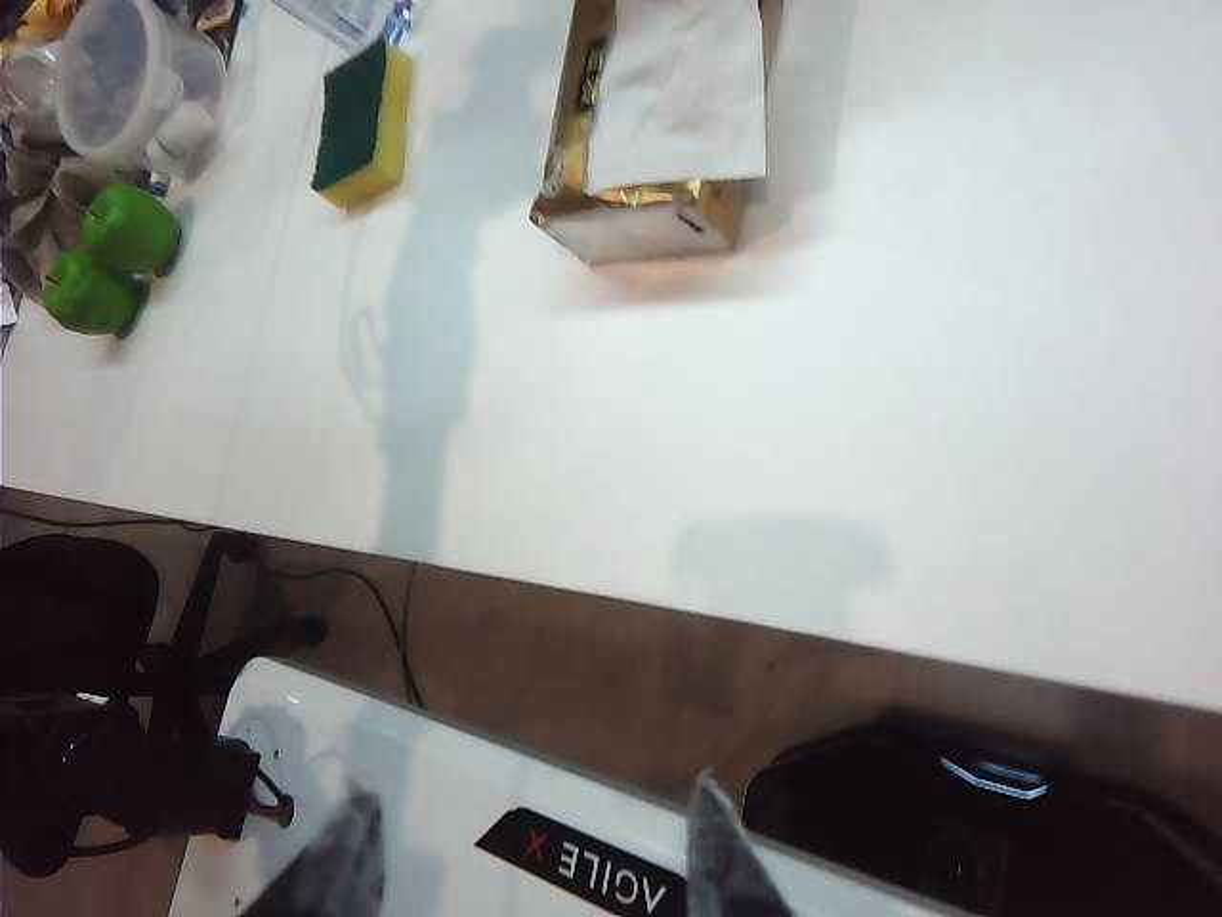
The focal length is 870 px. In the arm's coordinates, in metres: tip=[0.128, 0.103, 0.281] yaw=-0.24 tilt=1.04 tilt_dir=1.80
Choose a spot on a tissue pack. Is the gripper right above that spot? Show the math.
Tissue pack: pixel (676, 218)
Going straight down, the gripper lands at: (1081, 773)
Error right in the image ≈ -0.130 m
Error up in the image ≈ 0.239 m
Image right, in the arm's axes = (cos(yaw), sin(yaw)) = (cos(-0.24), sin(-0.24)) = (0.971, -0.238)
Image up, in the arm's axes = (-sin(yaw), cos(yaw)) = (0.238, 0.971)
Move = error right × image right + error up × image up = -0.130 × (0.971, -0.238) + 0.239 × (0.238, 0.971) = (-0.069, 0.263) m
Goal = tip + move = (0.128, 0.103) + (-0.069, 0.263) = (0.059, 0.366) m
Length of the move = √((-0.069)² + 0.263²) = 0.272 m
Lined up (within 0.02 m)? 0.272 ≥ 0.02, so no
